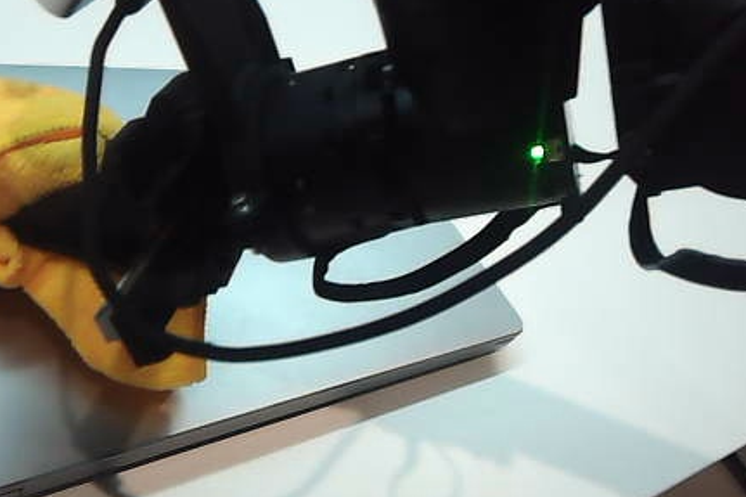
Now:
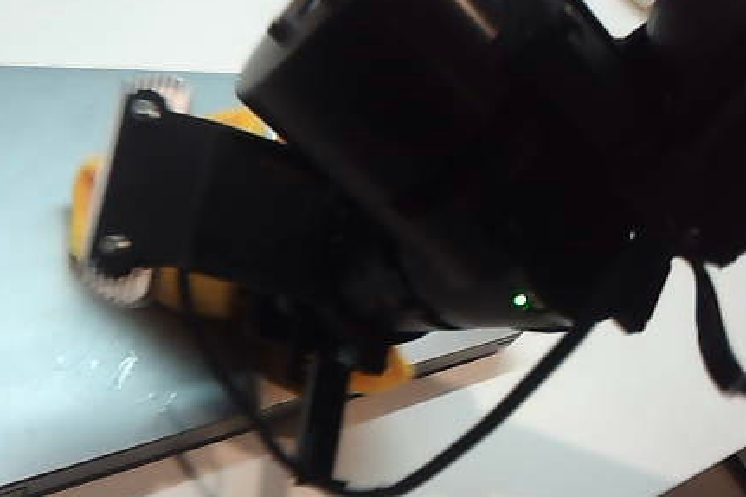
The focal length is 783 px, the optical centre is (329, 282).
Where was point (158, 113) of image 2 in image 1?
moved
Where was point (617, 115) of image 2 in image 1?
moved
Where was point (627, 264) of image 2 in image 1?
moved
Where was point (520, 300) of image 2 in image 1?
moved
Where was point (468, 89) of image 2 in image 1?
moved
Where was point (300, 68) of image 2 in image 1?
moved
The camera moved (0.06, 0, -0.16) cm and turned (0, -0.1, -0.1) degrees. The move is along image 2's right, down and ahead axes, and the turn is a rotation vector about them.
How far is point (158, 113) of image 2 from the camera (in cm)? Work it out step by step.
Match in image 1: it moved, so can't triangulate
Depth ≈ 26.2 cm
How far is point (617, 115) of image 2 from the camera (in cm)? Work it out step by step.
Match in image 1: it moved, so can't triangulate
Depth ≈ 18.9 cm
